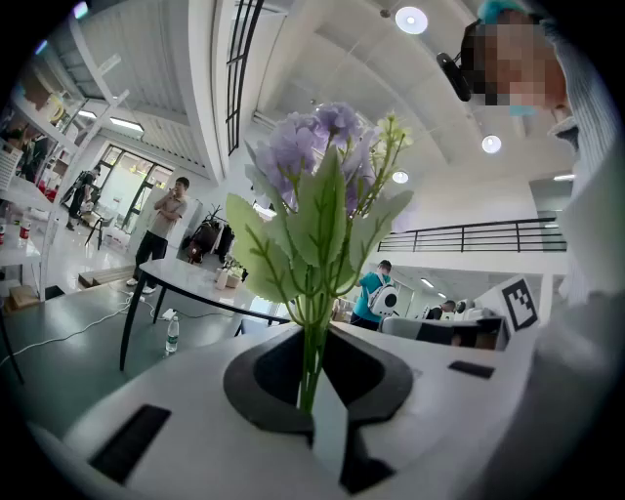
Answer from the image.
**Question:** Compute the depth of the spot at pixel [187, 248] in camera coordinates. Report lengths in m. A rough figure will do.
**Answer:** The distance from the camera to the spot at pixel [187, 248] is 2.70 m.

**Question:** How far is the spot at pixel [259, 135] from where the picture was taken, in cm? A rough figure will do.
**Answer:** Looking through the camera, the spot at pixel [259, 135] is about 381 cm away.

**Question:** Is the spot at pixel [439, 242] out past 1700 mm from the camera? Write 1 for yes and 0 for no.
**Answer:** 1

